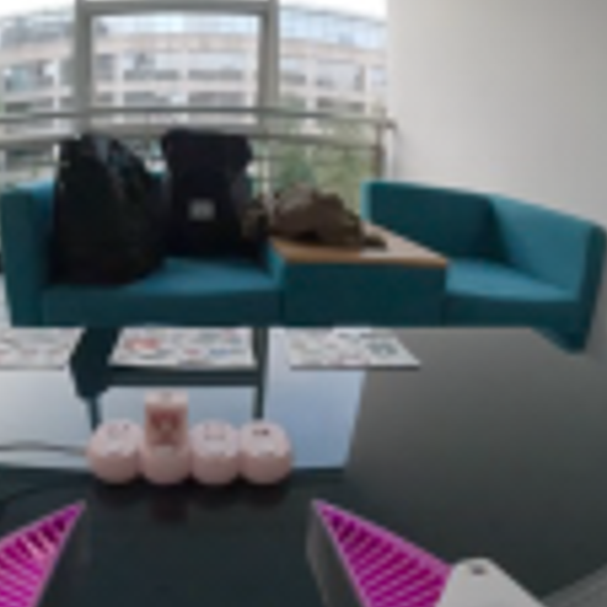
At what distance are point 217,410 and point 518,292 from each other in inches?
46.44

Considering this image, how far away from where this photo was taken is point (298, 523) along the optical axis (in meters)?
0.38

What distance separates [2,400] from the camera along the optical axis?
1.624ft

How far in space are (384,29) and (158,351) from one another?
3312mm

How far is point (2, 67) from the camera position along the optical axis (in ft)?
8.30

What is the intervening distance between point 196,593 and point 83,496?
15.1 cm

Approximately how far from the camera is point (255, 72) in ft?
9.96

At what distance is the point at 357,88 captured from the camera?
124.71 inches

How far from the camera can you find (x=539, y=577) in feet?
1.05

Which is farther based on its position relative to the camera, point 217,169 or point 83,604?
point 217,169

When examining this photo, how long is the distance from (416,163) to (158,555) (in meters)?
2.88

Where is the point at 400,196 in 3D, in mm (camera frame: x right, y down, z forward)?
(408, -432, 1862)

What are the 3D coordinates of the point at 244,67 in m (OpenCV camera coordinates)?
(-0.333, -1.668, 3.010)

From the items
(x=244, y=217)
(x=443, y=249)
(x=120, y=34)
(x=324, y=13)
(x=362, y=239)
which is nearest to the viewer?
(x=362, y=239)

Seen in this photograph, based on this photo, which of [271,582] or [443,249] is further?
[443,249]

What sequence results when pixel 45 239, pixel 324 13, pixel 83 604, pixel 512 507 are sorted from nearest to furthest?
pixel 83 604 → pixel 512 507 → pixel 45 239 → pixel 324 13

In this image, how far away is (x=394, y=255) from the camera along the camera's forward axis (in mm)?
1248

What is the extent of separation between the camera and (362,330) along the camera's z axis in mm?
856

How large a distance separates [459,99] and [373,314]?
1.69m

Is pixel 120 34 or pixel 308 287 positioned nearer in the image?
pixel 308 287

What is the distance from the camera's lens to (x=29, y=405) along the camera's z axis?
0.50 m

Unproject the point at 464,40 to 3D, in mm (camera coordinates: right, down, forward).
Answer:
(948, -1377, 2104)

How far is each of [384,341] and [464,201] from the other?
134.7 cm
